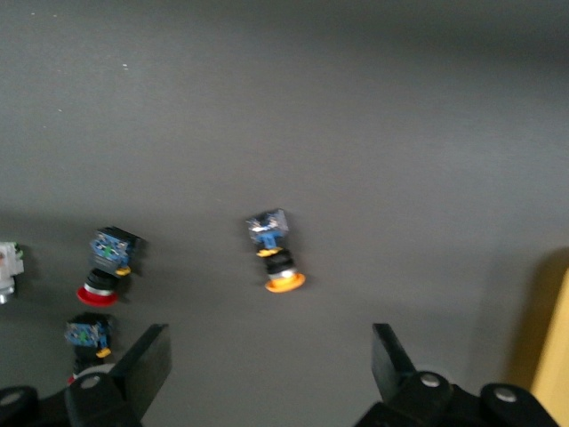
Next: the spot at pixel 308,401 or the button seen at 276,249, which is closer to the camera?
The button seen at 276,249.
Next: the spot at pixel 478,76 or the spot at pixel 351,360, which is closer to the camera?
The spot at pixel 478,76.
Next: the spot at pixel 265,43 or the spot at pixel 211,382, which is closer to the camera?
The spot at pixel 265,43.
Determine whether the spot at pixel 379,281 is positioned at a distance of less than 20 cm from the camera. Return a boolean.
False
From this vantage point, how far off is the spot at pixel 468,350?
Approx. 36.7 cm.
The spot at pixel 351,360 to the button seen at 276,249, how far?
Approx. 16.0 cm.
